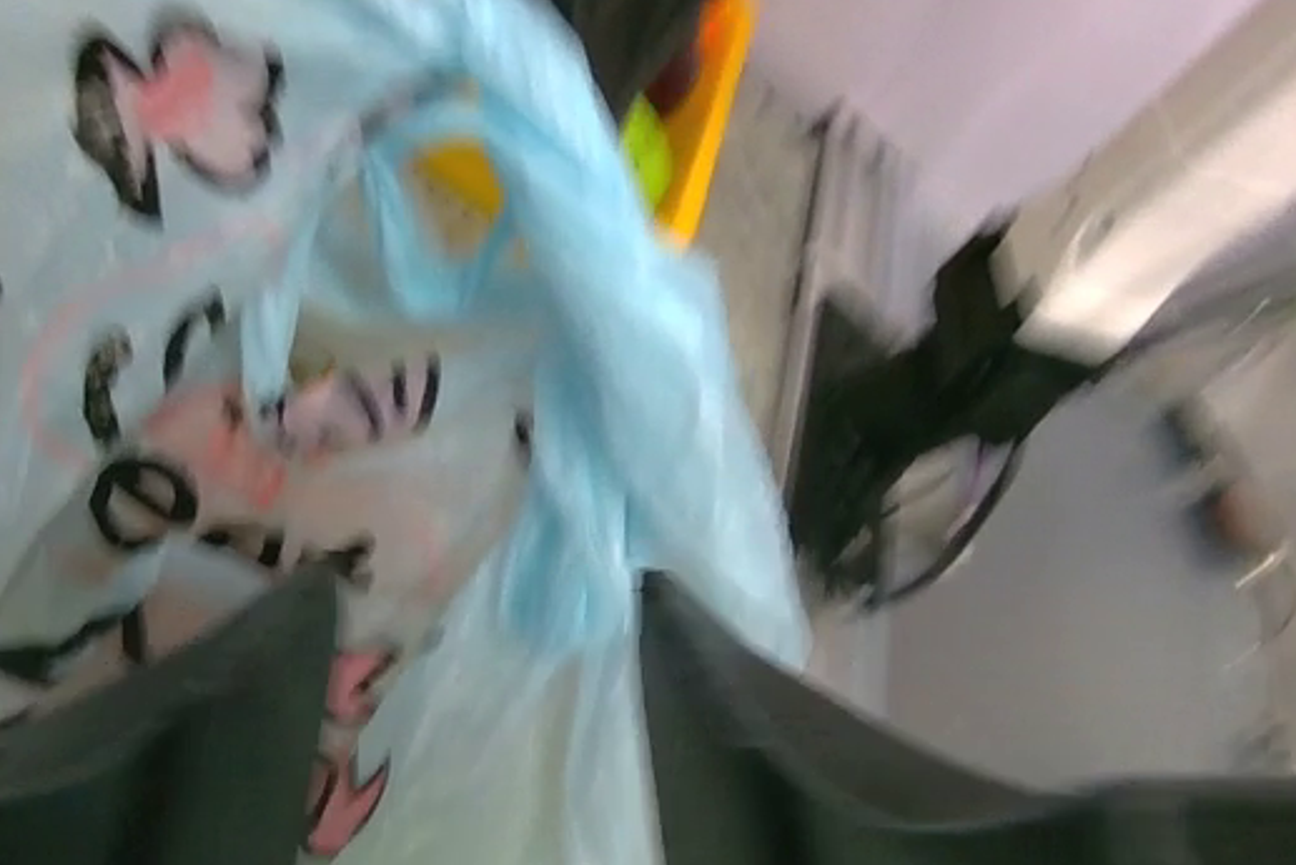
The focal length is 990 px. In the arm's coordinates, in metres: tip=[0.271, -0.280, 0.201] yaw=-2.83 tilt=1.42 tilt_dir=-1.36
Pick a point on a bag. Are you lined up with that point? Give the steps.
Bag: pixel (109, 337)
Where the gripper would land if lowered straight down: (149, 789)
Gap right in the picture ≈ -0.056 m
Gap up in the picture ≈ 0.051 m
Picture right, in the arm's axes = (cos(yaw), sin(yaw)) = (cos(-2.83), sin(-2.83)) = (-0.952, -0.307)
Picture up, in the arm's axes = (-sin(yaw), cos(yaw)) = (0.307, -0.952)
Move = gap right × picture right + gap up × picture up = -0.056 × (-0.952, -0.307) + 0.051 × (0.307, -0.952) = (0.069, -0.031) m
New position = tip + move = (0.271, -0.280) + (0.069, -0.031) = (0.340, -0.311) m
Length of the move = √(0.069² + (-0.031)²) = 0.076 m
Lined up (within 0.02 m)? 0.076 ≥ 0.02, so no
